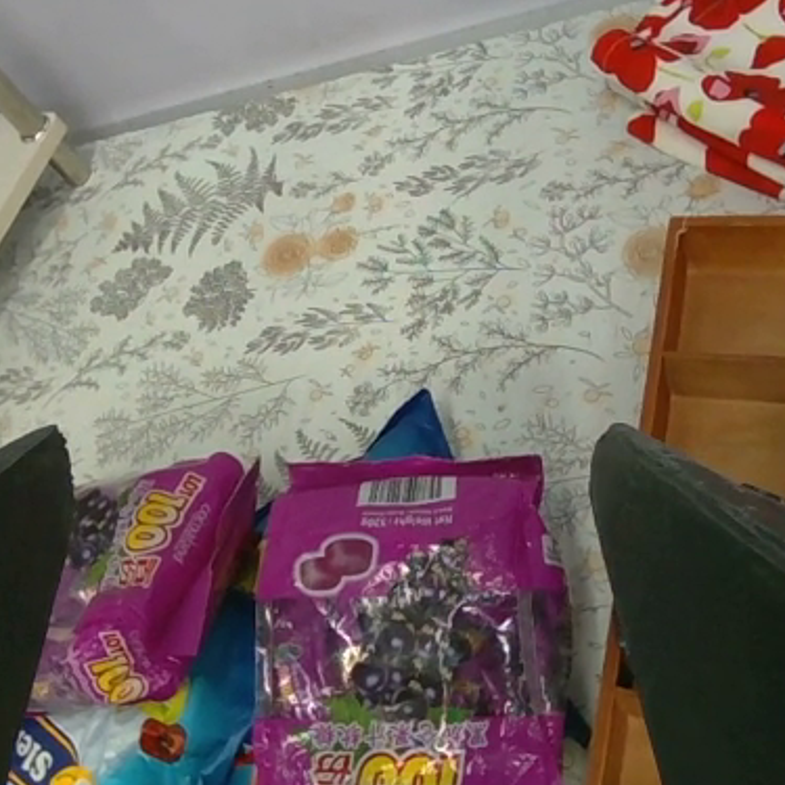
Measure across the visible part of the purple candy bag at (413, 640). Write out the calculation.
Physical size ≈ 13.3 cm
Endpoints: (260, 640), (570, 640)
Size in pixels = 570 - 260 = 310 px
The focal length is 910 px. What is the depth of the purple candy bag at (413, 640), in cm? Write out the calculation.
Distance = focal length · physical size / size in pixels = 910 · 13.3 / 310 = 39.0 cm
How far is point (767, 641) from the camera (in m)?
0.09
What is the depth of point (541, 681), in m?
0.37
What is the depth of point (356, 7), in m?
0.74
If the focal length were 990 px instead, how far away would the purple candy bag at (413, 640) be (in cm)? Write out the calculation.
Distance = focal length · physical size / size in pixels = 990 · 13.3 / 310 = 42.5 cm
